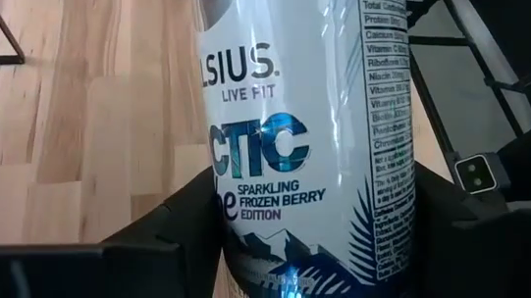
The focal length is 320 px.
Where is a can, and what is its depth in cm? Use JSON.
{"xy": [301, 112], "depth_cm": 6.6}
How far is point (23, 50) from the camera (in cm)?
34.2
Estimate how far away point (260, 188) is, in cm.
7.0
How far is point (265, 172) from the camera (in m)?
0.069
